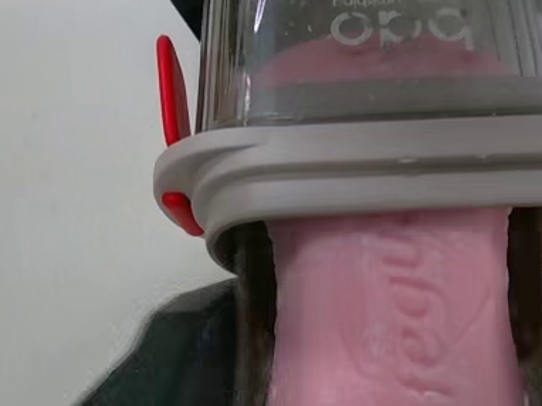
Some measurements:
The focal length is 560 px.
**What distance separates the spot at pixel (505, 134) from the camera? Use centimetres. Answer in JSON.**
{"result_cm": 7.2}

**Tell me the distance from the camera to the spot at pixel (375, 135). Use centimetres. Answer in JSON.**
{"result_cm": 7.6}

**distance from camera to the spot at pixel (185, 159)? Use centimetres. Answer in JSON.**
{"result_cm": 8.0}

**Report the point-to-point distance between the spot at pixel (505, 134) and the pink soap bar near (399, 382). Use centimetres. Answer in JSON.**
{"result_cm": 3.6}

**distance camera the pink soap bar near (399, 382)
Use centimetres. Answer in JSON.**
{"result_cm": 7.1}

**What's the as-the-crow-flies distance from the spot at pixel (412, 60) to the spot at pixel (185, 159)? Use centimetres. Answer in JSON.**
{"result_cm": 3.6}

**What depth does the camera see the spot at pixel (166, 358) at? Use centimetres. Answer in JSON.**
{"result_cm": 7.5}

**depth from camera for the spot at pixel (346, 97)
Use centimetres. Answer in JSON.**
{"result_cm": 7.9}

